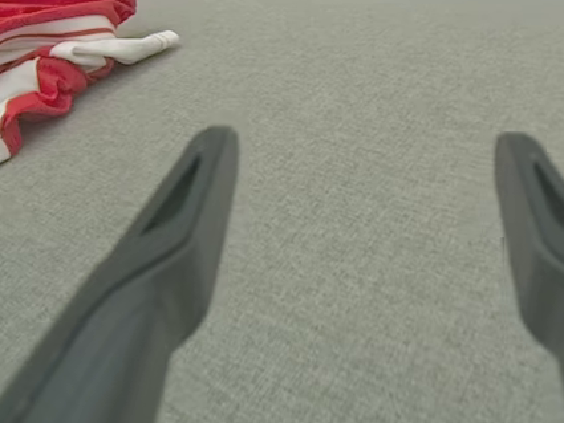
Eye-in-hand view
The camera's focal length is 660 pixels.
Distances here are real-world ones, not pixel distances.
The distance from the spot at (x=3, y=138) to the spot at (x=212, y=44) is 15.0 centimetres.
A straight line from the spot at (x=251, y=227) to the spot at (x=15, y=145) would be 18.3 centimetres long.
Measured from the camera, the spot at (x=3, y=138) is 38.4 centimetres away.
